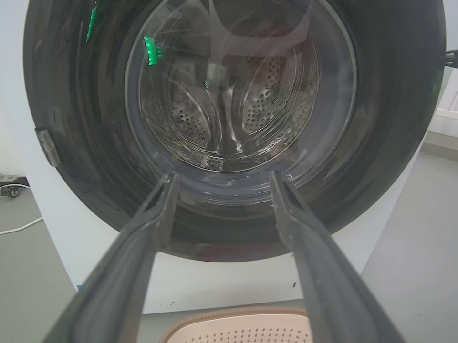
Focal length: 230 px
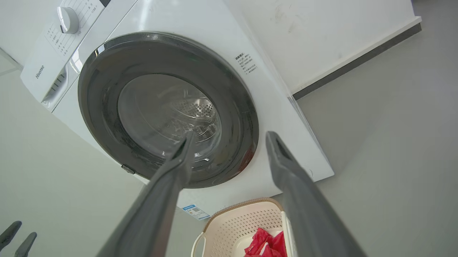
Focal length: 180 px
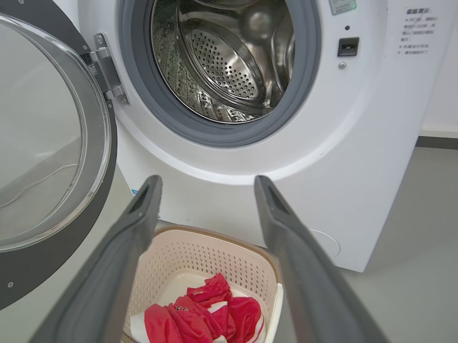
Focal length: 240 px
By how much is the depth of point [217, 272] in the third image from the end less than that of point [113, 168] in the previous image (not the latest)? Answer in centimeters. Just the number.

73.8

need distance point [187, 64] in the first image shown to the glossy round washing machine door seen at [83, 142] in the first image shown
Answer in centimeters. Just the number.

17.0

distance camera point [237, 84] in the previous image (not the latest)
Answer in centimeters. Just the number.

38.1

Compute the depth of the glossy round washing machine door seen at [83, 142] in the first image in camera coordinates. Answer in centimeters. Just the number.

28.8

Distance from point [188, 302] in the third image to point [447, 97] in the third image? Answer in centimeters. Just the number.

97.9

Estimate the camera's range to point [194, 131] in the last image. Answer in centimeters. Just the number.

48.4

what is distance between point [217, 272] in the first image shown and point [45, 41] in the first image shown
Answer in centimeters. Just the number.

44.3

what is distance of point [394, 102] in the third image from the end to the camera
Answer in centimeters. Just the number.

30.0

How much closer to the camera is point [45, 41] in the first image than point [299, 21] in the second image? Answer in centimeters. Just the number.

61.3

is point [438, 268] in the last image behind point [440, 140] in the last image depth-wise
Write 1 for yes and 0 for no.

0

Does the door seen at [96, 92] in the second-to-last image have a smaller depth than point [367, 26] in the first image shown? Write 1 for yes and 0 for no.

0

